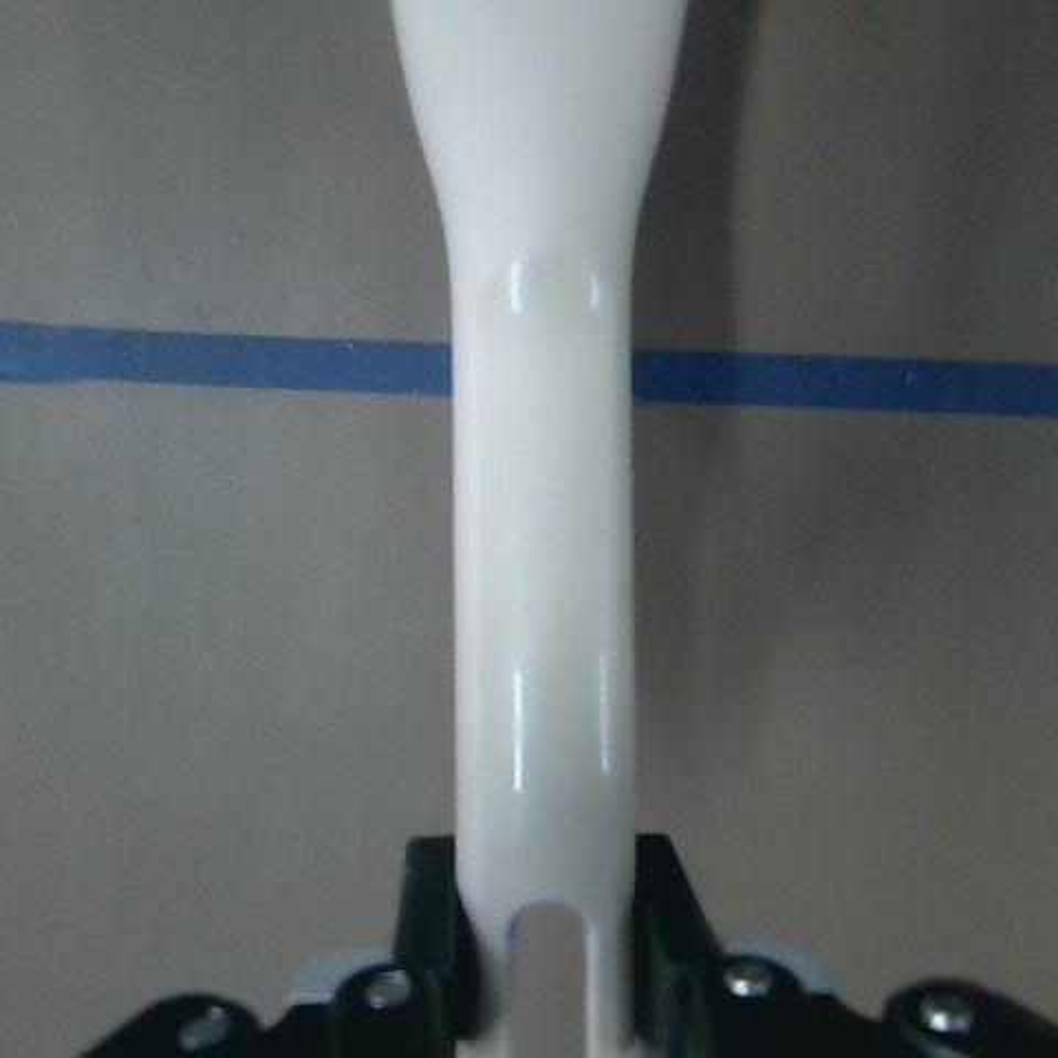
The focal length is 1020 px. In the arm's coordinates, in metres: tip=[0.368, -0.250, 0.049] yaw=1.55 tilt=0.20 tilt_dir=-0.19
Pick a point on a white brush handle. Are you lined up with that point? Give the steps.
White brush handle: at (538, 98)
Going straight down, the gripper lands at: (540, 905)
Error right in the picture ≈ 0.000 m
Error up in the picture ≈ 0.116 m
Picture right, in the arm's axes = (cos(yaw), sin(yaw)) = (cos(1.55), sin(1.55)) = (0.021, 1.000)
Picture up, in the arm's axes = (-sin(yaw), cos(yaw)) = (-1.000, 0.021)
Move = error right * picture right + error up * picture up = 0.000 * (0.021, 1.000) + 0.116 * (-1.000, 0.021) = (-0.116, 0.002) m
Target = tip + move = (0.368, -0.250) + (-0.116, 0.002) = (0.252, -0.248) m
Length of the move = sqrt((-0.116)^2 + 0.002^2) = 0.116 m
Lined up (within 0.02 m)? 0.116 >= 0.02, so no
